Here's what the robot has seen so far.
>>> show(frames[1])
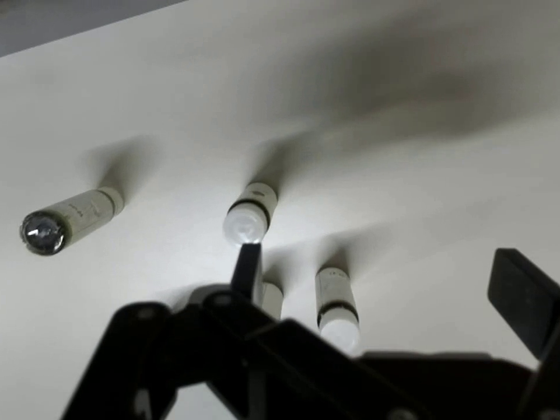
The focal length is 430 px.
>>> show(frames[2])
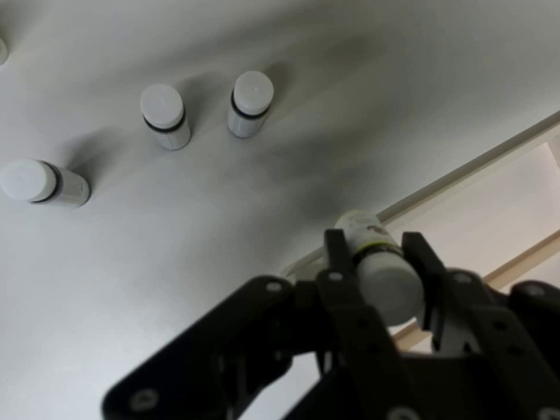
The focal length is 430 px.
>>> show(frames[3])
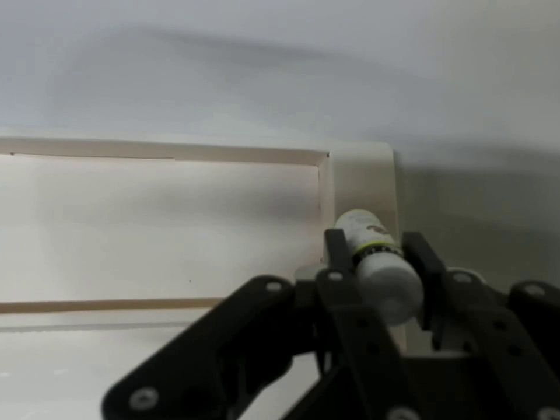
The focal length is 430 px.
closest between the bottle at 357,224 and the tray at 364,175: The bottle
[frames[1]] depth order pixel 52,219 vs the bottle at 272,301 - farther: The bottle at 272,301
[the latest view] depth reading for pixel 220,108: 25.2 centimeters
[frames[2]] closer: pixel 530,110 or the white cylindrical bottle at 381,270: The white cylindrical bottle at 381,270
